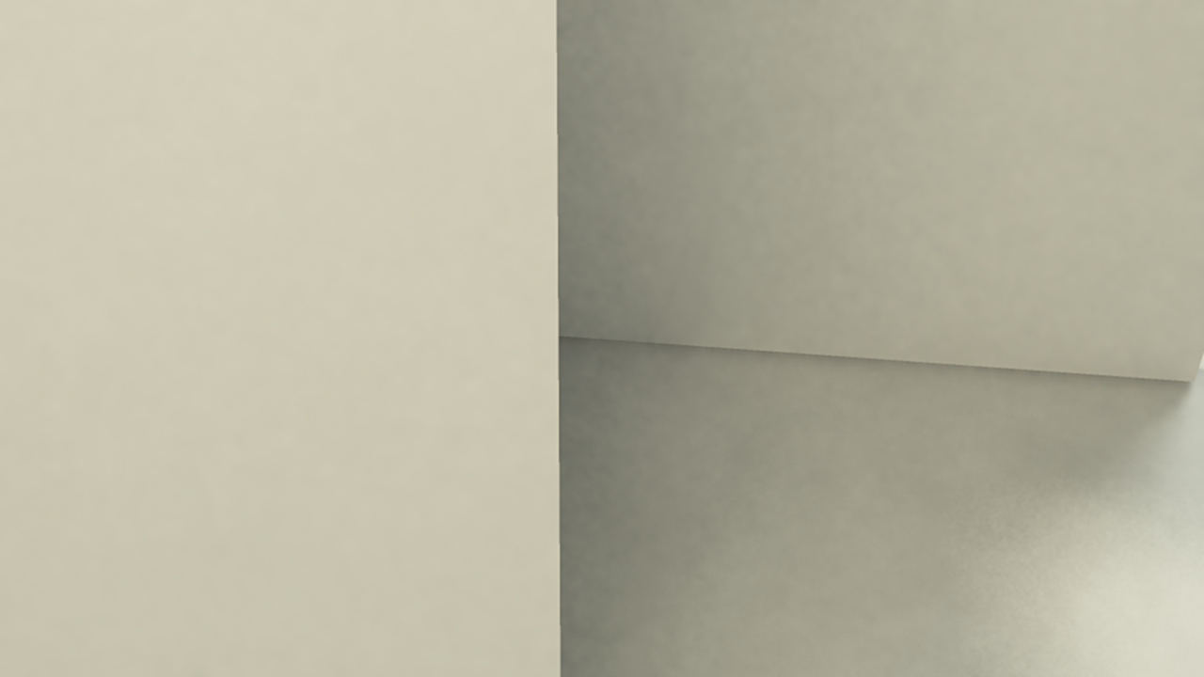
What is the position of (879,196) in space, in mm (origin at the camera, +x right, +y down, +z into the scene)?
(128, -65, 983)

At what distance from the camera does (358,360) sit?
0.591 m

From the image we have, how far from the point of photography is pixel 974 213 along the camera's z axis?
98.5cm

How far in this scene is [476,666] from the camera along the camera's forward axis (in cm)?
70.0

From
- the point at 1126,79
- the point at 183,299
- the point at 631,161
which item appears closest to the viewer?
the point at 183,299

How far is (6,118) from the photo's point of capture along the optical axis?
1.715ft

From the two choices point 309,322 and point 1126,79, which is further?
point 1126,79

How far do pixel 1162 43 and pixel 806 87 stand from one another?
0.152 m

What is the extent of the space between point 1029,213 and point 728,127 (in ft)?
0.479

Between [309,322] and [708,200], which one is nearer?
[309,322]

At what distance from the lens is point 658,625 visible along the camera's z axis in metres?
0.952

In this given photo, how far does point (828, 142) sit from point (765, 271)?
87mm

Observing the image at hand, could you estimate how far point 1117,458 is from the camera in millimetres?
1022

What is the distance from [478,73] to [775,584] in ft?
1.621

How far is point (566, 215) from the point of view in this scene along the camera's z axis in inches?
39.73

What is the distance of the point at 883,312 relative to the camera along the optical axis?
3.403 ft

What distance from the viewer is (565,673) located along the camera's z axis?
3.063 feet

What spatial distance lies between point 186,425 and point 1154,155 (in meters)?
0.511

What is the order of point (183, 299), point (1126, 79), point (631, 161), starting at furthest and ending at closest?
point (631, 161) → point (1126, 79) → point (183, 299)

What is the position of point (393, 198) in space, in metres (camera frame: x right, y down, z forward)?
(-0.053, -0.036, 0.548)

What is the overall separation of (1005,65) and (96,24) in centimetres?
51.2

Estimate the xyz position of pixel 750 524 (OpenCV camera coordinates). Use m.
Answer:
(0.069, 0.086, 0.992)

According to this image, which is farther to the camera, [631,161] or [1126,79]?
[631,161]
